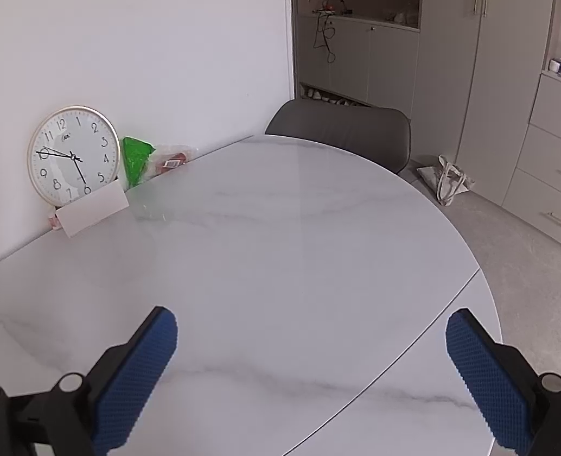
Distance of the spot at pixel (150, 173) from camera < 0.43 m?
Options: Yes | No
No
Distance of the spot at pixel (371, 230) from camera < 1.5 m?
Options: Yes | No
Yes
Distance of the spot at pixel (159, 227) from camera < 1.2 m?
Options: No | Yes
Yes
